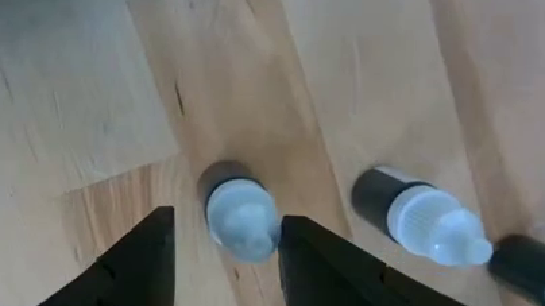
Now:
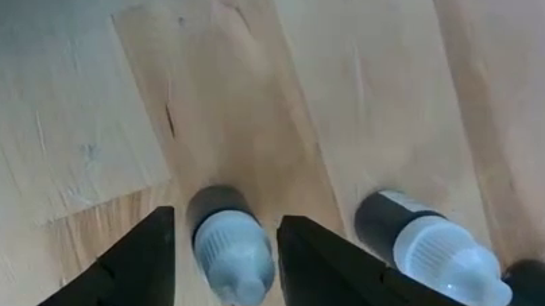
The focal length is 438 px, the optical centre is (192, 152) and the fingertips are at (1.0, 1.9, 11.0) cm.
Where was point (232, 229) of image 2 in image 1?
[241, 195]
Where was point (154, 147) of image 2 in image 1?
[164, 125]
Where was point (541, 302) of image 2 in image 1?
[525, 272]
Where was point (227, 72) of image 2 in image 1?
[233, 54]
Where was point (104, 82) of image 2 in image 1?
[118, 64]
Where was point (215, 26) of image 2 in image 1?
[222, 11]
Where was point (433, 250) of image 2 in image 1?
[423, 214]
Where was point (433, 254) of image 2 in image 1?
[423, 218]
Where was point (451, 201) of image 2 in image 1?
[442, 177]
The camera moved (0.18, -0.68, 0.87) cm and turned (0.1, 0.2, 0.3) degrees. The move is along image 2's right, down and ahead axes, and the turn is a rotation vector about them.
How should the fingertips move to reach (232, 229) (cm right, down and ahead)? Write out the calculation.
Same point in image 1: (241, 195)
Lens distortion: small
With the camera's turn undone = (241, 195) rotated by (-0.1, -0.2, -0.3) degrees = (240, 196)
Disparity in y = 196 − 229 = -33 px
Pixels from centre = 196 − 152 = 44 px
Depth = (focal length × move down − pixels from centre × move ahead) / disparity = (438 × (-0.68) − 44 × 0.87) / (-33) = (-297.84 − 38.28) / (-33) = -336.12 / (-33) = 10.2 cm
Right of the camera = (x − centre x) × depth / focal length = (232 − 192) × 10.2 / 438 = 0.9 cm
Down from the camera = (y − centre y) × depth / focal length = (229 − 152) × 10.2 / 438 = 1.8 cm
Offset = (right, down, depth) − fingertips = (0.9, 1.8, 10.2) − (1.0, 1.9, 11.0) = (-0.1, -0.1, -0.8) cm
Between the fingers? yes
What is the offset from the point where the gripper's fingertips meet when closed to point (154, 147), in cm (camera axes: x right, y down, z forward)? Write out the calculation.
Same point in image 1: (164, 125)
Lens distortion: small
With the camera's turn undone = (164, 125) rotated by (-0.1, -0.2, -0.3) degrees = (162, 126)
Disparity in y = 126 − 147 = -21 px
Pixels from centre = 126 − 152 = -26 px
Depth = (focal length × move down − pixels from centre × move ahead) / disparity = (438 × (-0.68) − (-26) × 0.87) / (-21) = (-297.84 − (-22.62)) / (-21) = -275.22 / (-21) = 13.1 cm
Right of the camera = (x − centre x) × depth / focal length = (154 − 192) × 13.1 / 438 = -1.1 cm
Down from the camera = (y − centre y) × depth / focal length = (147 − 152) × 13.1 / 438 = -0.1 cm
Offset = (right, down, depth) − fingertips = (-1.1, -0.1, 13.1) − (1.0, 1.9, 11.0) = (-2.1, -2.0, 2.1) cm
Between the fingers? no
